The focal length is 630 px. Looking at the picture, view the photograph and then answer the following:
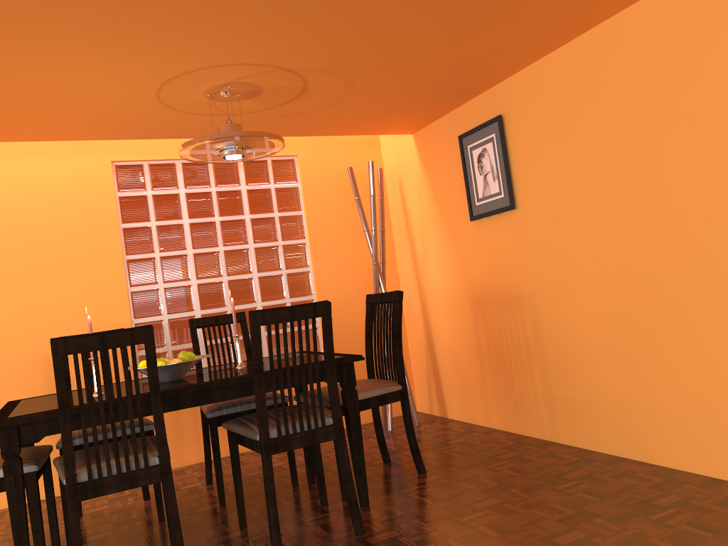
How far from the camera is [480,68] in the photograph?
2765mm

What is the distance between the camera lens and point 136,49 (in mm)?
2098

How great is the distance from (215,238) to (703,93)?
2.58 meters

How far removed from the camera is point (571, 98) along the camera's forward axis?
2.61m

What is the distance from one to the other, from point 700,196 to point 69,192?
2974 millimetres

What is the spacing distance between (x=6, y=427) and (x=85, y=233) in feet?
5.40

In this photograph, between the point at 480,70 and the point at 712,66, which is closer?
the point at 712,66

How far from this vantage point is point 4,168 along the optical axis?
10.6 feet

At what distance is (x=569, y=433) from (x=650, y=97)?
58.2 inches

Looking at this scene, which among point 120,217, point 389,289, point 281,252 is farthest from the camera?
point 389,289

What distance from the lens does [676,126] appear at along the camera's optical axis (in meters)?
2.19

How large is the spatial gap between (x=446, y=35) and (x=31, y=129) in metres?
1.82

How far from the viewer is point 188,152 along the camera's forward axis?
2556mm

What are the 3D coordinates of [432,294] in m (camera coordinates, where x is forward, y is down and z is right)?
(3.78, 0.13, 0.41)

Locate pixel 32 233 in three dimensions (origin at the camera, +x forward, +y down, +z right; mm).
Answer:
(3262, -204, -1716)

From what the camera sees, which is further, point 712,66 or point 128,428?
point 128,428

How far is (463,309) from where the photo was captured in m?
3.50

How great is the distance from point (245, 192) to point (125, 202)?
2.24ft

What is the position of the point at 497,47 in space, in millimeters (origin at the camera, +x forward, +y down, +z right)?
(2536, -908, 536)

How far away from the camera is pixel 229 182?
374 centimetres

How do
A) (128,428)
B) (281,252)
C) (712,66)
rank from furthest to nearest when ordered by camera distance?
1. (281,252)
2. (128,428)
3. (712,66)

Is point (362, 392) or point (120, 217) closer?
point (362, 392)

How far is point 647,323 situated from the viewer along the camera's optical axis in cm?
239
